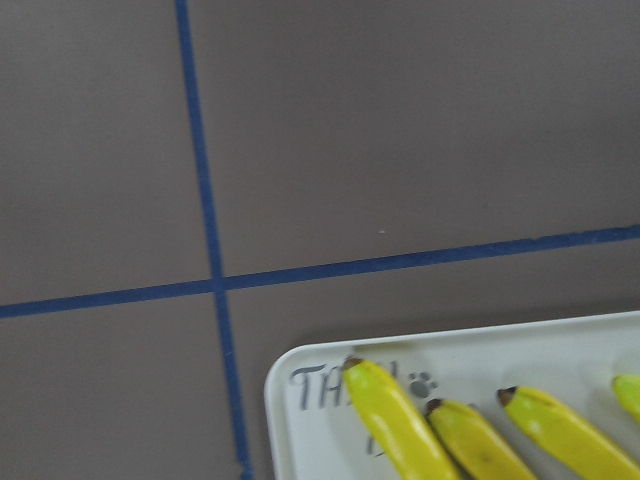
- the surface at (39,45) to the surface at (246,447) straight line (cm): 36.1
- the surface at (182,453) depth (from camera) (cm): 34.7
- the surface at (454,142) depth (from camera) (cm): 34.7
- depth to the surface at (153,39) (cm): 37.2
